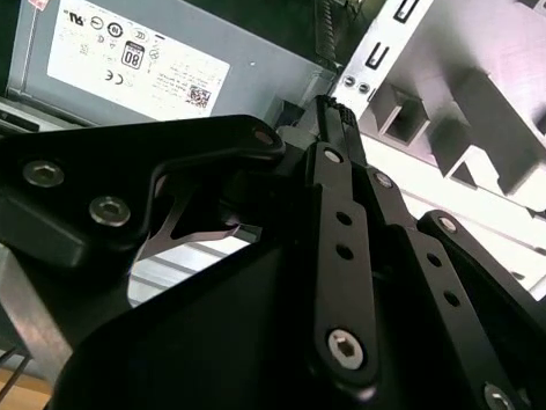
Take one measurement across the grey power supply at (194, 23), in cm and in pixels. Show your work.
Actual size ~ 15.2 cm
Opposite edges: (20, 11), (332, 33)
Size in the image = sqrt((332 - 20)**2 + (33 - 11)**2) = 313 px
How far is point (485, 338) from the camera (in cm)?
7.6
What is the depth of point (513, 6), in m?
0.338
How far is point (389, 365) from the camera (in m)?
0.073
